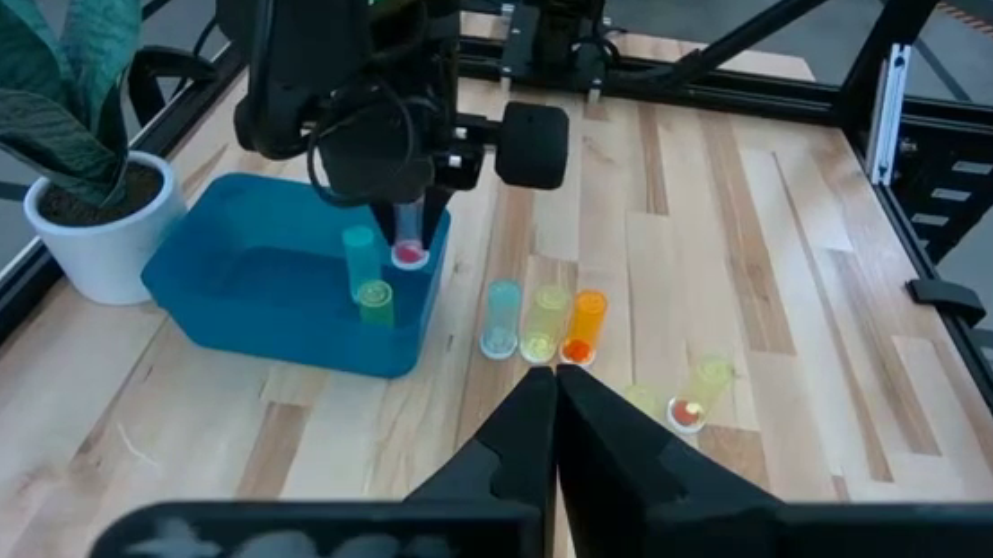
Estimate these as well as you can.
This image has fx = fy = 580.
<question>Is the pixel column number of the green plant near (42, 124) higher than that of the image's centre column?</question>
<answer>No</answer>
<question>Relative to the gripper in the camera image, which side does the green plant near (42, 124) leave unoccupied, right or left?</question>
<answer>Right</answer>
